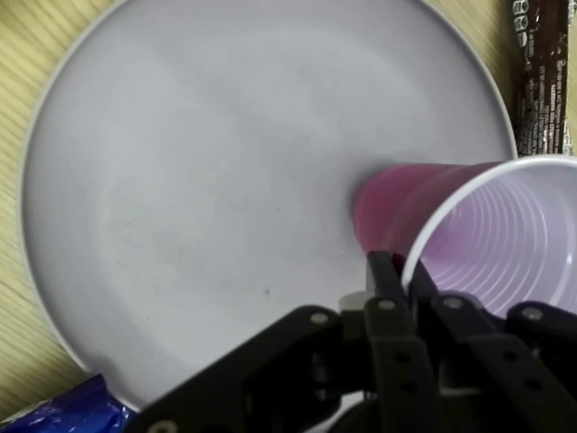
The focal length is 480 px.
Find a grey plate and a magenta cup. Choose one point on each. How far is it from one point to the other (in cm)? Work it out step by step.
Grey plate: at (230, 107), depth ≈ 25.0 cm
Magenta cup: at (528, 228), depth ≈ 20.9 cm
Gap across the image ≈ 14.9 cm
Depth gap = 25.0 - 20.9 = 4.1 cm
Distance = √(gap across the image² + depth gap²) = √(14.9² + 4.1²) = 15.5 cm
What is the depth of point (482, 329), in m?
0.114
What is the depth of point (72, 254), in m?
0.251
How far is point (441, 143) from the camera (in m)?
0.275
